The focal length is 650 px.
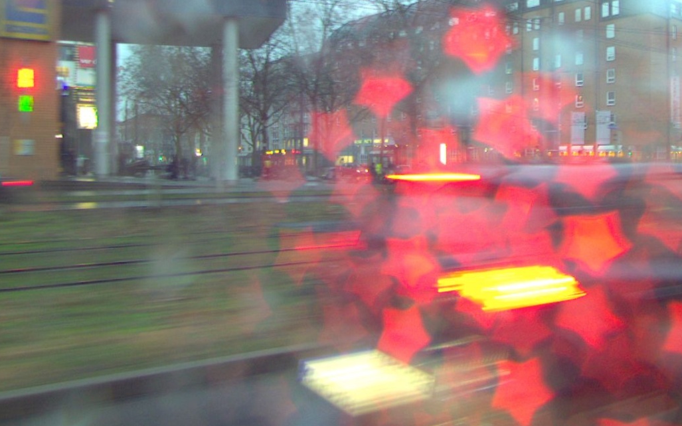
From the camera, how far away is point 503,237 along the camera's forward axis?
2719 millimetres

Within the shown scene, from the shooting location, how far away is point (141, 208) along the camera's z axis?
56.3 feet

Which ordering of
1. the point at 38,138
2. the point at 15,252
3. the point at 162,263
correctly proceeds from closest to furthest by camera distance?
the point at 162,263 → the point at 15,252 → the point at 38,138

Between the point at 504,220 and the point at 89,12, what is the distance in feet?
135

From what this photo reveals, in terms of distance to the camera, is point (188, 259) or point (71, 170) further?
point (71, 170)

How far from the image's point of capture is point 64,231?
547 inches

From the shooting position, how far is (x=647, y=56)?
79730 mm

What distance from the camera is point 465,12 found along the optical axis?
742 cm

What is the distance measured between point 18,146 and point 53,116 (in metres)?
2.22

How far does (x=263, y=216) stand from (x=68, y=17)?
30.4m

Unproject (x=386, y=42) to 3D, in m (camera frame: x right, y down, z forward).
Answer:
(2.93, -10.52, 41.15)

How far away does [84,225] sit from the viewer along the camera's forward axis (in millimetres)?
14784

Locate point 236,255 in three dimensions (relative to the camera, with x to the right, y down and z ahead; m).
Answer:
(-1.69, 0.65, 10.57)

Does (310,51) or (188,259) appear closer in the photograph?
(188,259)

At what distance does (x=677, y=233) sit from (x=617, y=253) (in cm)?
73

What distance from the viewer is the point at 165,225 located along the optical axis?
15.1 meters

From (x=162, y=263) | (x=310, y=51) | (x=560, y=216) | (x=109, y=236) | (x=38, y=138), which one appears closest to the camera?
(x=560, y=216)

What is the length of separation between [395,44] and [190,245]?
31.4m

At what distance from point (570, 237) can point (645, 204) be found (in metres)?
0.63

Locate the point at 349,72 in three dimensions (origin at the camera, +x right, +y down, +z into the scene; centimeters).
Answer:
(56, -939, 4486)

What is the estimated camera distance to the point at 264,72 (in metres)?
55.6

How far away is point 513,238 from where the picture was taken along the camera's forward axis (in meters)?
2.71

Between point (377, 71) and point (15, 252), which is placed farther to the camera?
point (377, 71)
